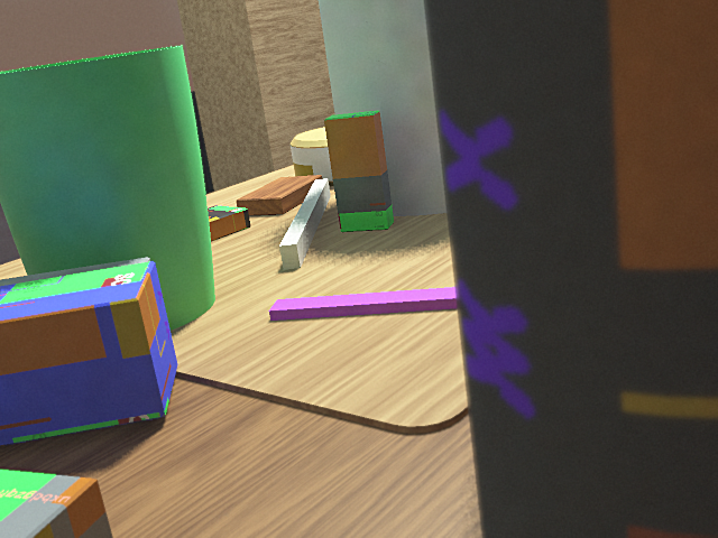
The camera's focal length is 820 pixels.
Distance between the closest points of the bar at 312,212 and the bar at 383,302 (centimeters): 5.9cm
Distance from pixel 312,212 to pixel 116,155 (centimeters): 17.3cm
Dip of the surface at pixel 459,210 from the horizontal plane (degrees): 90°
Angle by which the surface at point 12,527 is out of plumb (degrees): 90°
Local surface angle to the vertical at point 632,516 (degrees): 0°
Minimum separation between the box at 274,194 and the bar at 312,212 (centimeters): 0.5cm
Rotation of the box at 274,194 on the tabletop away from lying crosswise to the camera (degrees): 68°
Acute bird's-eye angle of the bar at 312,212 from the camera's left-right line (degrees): 86°
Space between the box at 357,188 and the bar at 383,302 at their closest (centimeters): 11.8cm
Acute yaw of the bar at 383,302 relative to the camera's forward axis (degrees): 77°
